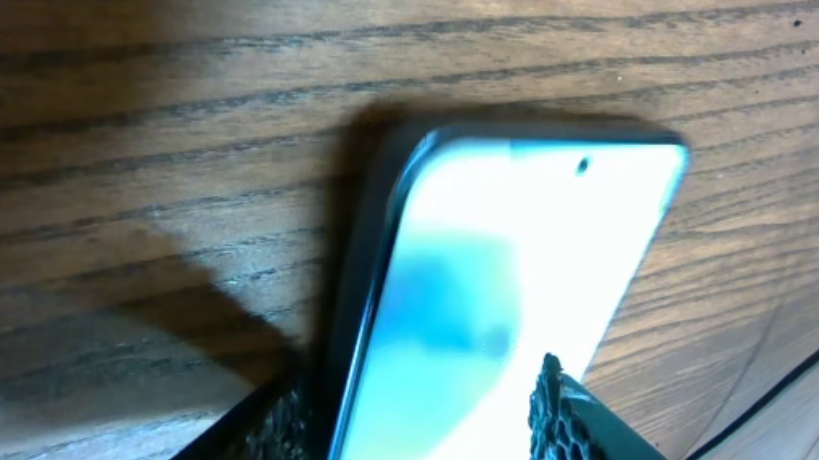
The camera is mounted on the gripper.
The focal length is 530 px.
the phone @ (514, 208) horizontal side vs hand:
right
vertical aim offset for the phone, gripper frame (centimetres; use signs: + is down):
-3.2
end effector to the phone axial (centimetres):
1.1
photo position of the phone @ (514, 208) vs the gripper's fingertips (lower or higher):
higher
